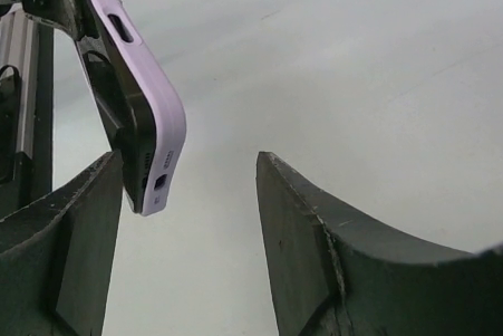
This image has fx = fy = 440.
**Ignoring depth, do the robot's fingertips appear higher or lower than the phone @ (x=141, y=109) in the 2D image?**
Lower

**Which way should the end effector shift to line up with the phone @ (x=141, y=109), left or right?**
left

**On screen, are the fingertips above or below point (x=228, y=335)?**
Above

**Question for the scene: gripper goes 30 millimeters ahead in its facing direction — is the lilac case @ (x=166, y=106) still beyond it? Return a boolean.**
False

